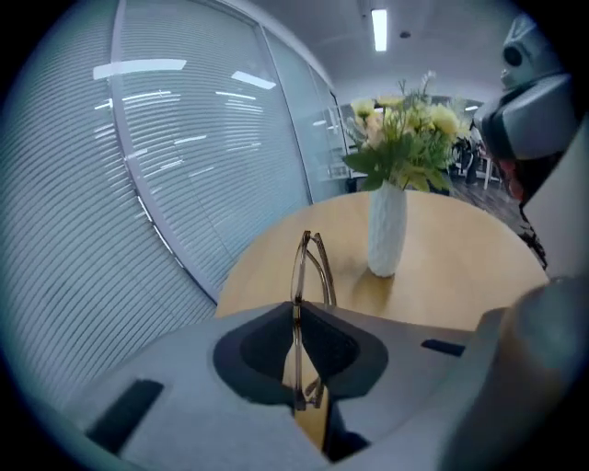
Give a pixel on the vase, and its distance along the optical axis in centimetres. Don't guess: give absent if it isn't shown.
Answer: 387,230, 20.1 cm
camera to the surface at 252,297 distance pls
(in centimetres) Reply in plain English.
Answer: The surface at 252,297 sits about 30.5 cm away.
